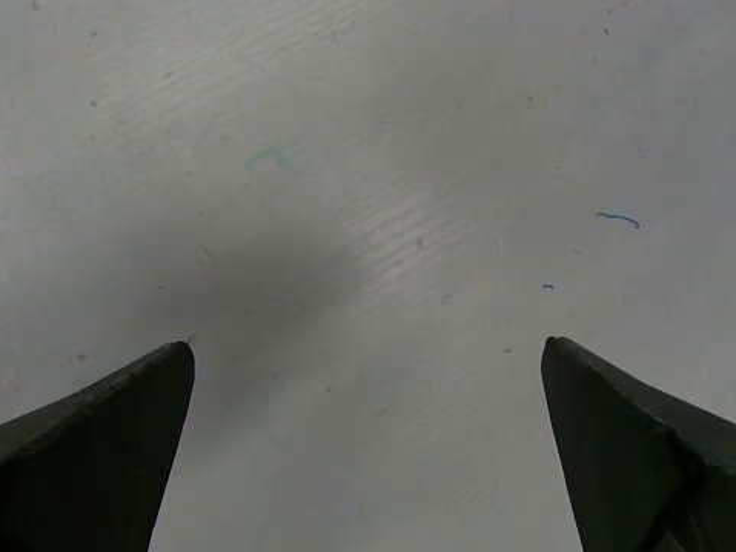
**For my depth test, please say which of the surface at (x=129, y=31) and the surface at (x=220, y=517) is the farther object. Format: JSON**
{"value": "surface at (x=220, y=517)"}

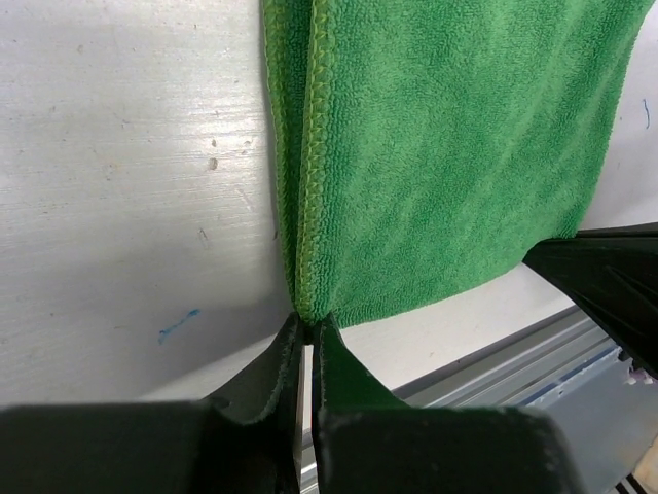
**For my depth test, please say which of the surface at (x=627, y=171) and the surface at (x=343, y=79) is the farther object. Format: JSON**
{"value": "surface at (x=627, y=171)"}

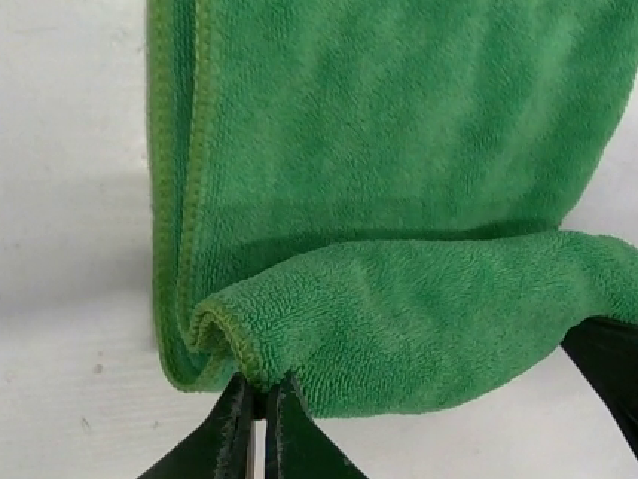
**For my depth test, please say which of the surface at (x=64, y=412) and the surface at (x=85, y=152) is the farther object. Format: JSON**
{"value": "surface at (x=64, y=412)"}

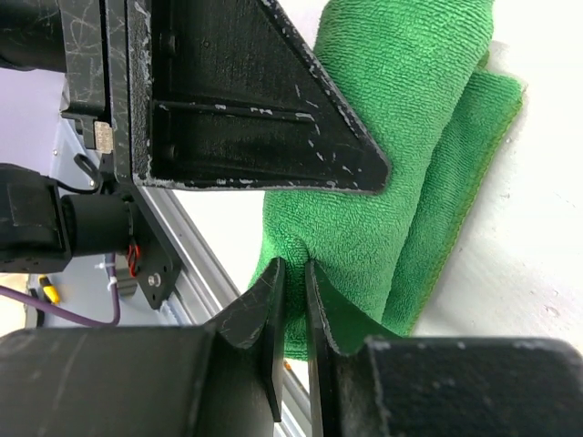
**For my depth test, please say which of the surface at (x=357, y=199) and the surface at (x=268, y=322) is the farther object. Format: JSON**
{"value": "surface at (x=357, y=199)"}

